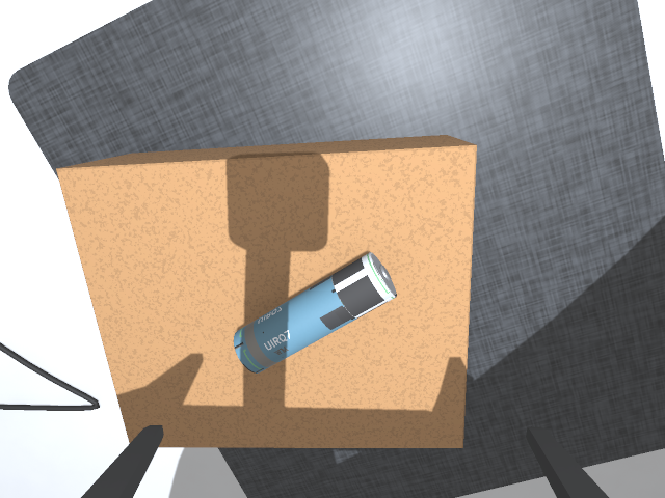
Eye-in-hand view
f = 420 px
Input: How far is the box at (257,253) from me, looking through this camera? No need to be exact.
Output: The box at (257,253) sits about 18 cm away.
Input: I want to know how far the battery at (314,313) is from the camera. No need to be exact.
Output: Looks like 17 cm.
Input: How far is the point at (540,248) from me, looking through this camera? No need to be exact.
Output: It's about 24 cm away.
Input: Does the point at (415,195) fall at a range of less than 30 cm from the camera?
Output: yes
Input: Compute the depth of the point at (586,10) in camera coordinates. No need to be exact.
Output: About 20 cm from the camera.
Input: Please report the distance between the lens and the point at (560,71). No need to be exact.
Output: 21 cm, roughly.
